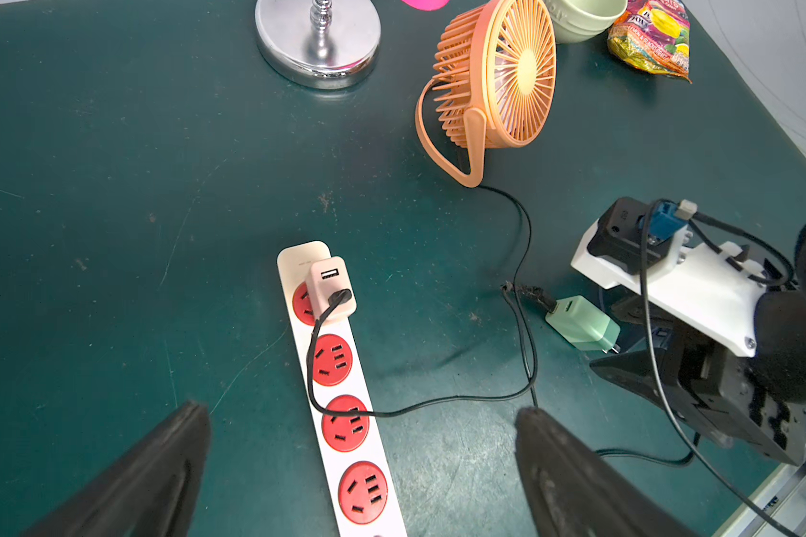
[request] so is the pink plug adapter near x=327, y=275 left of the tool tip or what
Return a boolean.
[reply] true
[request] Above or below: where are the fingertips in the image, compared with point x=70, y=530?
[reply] The fingertips appear above point x=70, y=530 in the image.
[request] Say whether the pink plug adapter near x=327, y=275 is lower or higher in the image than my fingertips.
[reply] The pink plug adapter near x=327, y=275 is higher in the image.
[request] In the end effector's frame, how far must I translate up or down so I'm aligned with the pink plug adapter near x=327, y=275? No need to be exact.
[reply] Go 3 centimetres down.
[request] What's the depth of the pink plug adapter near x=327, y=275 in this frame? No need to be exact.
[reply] Somewhere near 22 centimetres.
